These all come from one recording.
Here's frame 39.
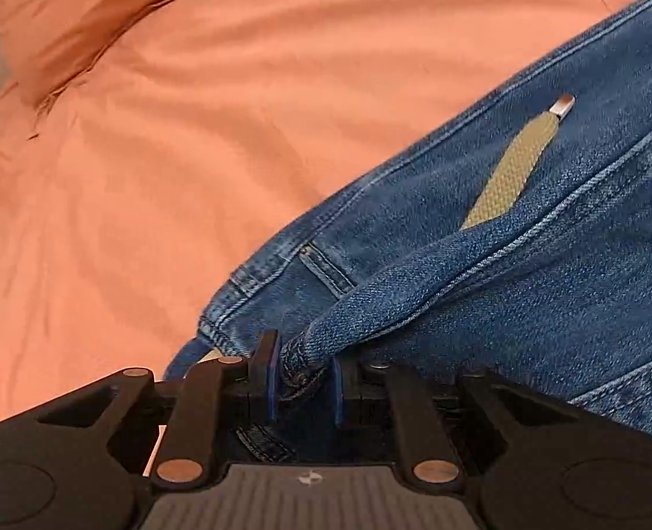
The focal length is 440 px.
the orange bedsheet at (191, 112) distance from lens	336 mm
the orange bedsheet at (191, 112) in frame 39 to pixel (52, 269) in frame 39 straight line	191 mm
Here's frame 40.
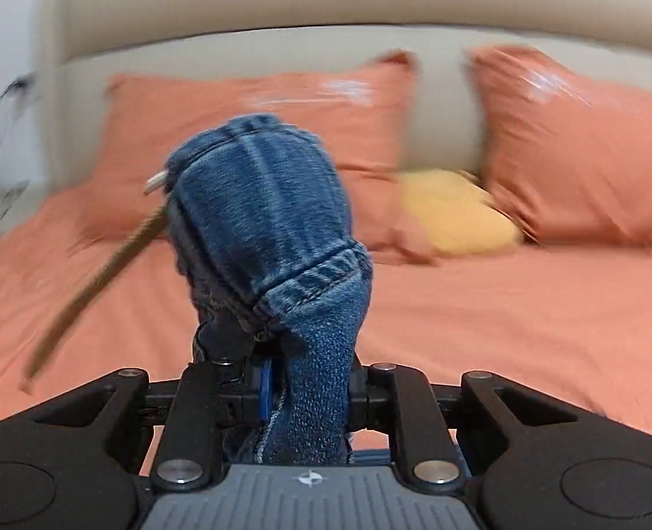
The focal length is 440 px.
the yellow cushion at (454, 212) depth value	747 mm
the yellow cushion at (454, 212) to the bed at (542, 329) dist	293 mm
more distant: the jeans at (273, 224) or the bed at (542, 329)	the bed
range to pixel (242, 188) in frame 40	103 mm
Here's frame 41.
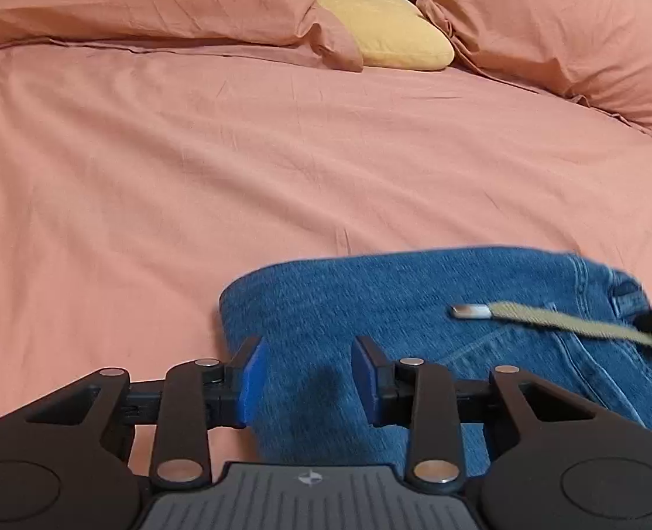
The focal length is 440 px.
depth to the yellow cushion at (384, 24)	556 mm
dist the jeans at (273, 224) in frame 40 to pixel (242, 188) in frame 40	12 mm
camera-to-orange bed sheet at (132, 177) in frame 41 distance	316 mm
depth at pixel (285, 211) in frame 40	104 mm
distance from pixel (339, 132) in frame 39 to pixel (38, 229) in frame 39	342 mm
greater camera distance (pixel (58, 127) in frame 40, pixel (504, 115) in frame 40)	pixel (58, 127) in frame 40
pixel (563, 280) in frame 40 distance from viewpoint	625 mm
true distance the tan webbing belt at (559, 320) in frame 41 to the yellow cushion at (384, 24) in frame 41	506 mm
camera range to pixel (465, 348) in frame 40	505 mm
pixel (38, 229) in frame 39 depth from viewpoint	388 mm
